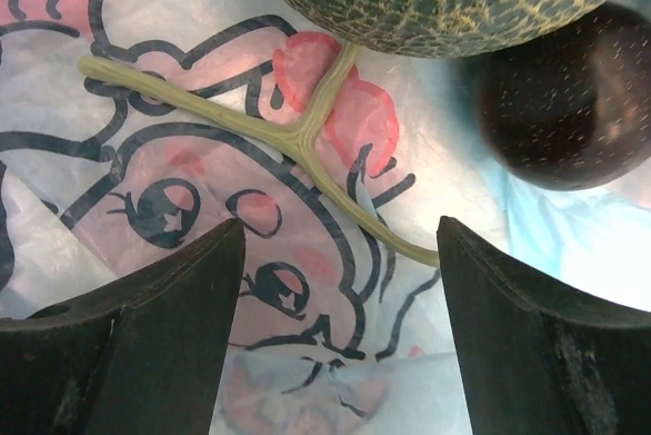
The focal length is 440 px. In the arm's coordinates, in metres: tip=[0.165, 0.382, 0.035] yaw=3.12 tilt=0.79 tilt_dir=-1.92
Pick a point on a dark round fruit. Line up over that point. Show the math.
Dark round fruit: at (578, 101)
Going straight down, the gripper lands at: (335, 223)
Offset right in the picture ≈ 0.064 m
Offset up in the picture ≈ 0.041 m
Picture right, in the arm's axes = (cos(yaw), sin(yaw)) = (cos(3.12), sin(3.12)) = (-1.000, 0.022)
Picture up, in the arm's axes = (-sin(yaw), cos(yaw)) = (-0.022, -1.000)
Move = offset right × picture right + offset up × picture up = 0.064 × (-1.000, 0.022) + 0.041 × (-0.022, -1.000) = (-0.065, -0.040) m
Target = tip + move = (0.165, 0.382) + (-0.065, -0.040) = (0.100, 0.342) m
Length of the move = √((-0.065)² + (-0.040)²) = 0.076 m
Lined up to begin with (within 0.02 m)? 0.076 ≥ 0.02, so no
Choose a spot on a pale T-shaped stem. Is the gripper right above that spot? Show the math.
Pale T-shaped stem: at (301, 140)
Going straight down, the gripper lands at: (335, 223)
Offset right in the picture ≈ -0.012 m
Offset up in the picture ≈ 0.030 m
Picture right, in the arm's axes = (cos(yaw), sin(yaw)) = (cos(3.12), sin(3.12)) = (-1.000, 0.022)
Picture up, in the arm's axes = (-sin(yaw), cos(yaw)) = (-0.022, -1.000)
Move = offset right × picture right + offset up × picture up = -0.012 × (-1.000, 0.022) + 0.030 × (-0.022, -1.000) = (0.011, -0.030) m
Target = tip + move = (0.165, 0.382) + (0.011, -0.030) = (0.176, 0.352) m
Length of the move = √(0.011² + (-0.030)²) = 0.032 m
Lined up (within 0.02 m)? 0.032 ≥ 0.02, so no
